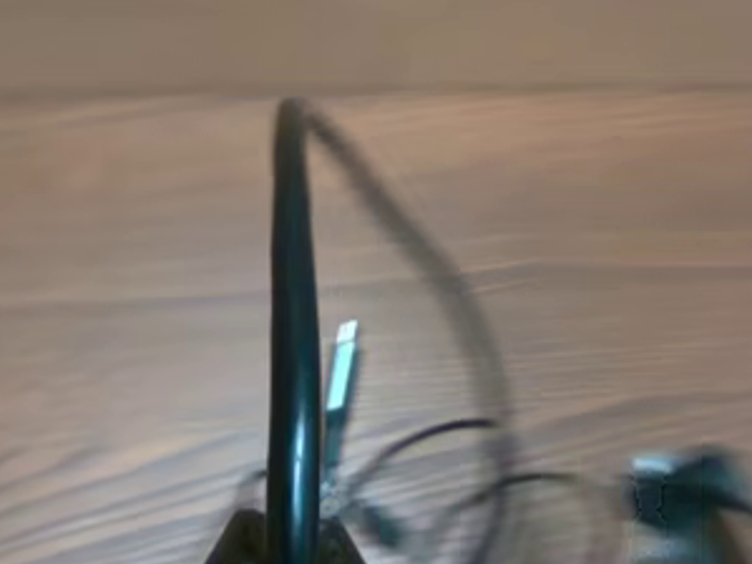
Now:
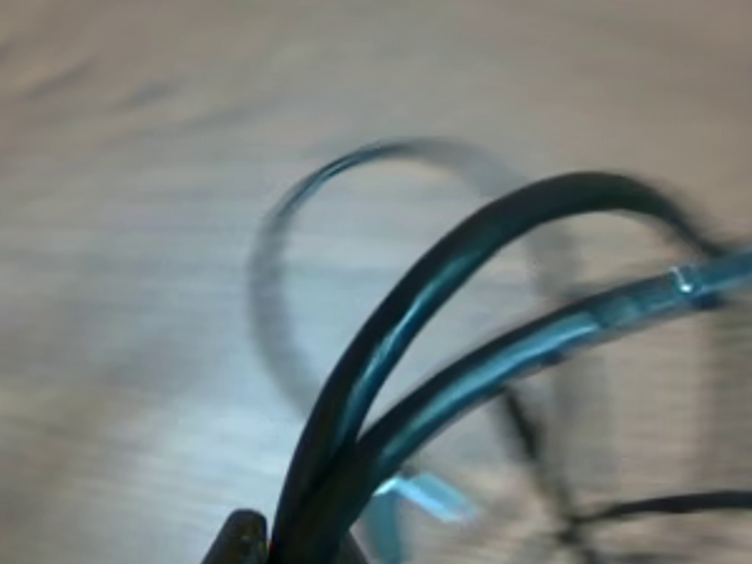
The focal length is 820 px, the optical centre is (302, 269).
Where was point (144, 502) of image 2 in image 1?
out of view
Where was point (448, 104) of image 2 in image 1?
[151, 397]
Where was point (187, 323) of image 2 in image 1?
out of view
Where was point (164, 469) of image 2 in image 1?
out of view
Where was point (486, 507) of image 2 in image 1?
out of view
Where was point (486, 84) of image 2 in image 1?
[176, 373]
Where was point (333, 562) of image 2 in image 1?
on the gripper
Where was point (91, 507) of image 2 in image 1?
out of view
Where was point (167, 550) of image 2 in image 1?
out of view
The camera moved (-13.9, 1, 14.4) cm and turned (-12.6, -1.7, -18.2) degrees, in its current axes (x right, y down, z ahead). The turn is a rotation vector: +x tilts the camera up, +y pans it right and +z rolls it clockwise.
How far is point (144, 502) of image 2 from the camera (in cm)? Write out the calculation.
Match in image 1: out of view, so can't triangulate
Depth by eye ≈ 28.4 cm
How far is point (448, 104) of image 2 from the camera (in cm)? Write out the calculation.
Match in image 1: (151, 397)
Lens distortion: small
Corrected for the turn = (151, 397) rotated by (12.6, 1.7, 18.2) degrees = (173, 169)
Parallax in x = 173 - 448 = -275 px
Pixels from centre = 173 - 302 = -129 px
Depth = (focal length × move right - pixels from centre × move ahead) / parallax = (820 × (-13.9) - (-129) × 14.4) / (-275) = (-11398 - (-1857.6)) / (-275) = -9540.4 / (-275) = 34.7 cm
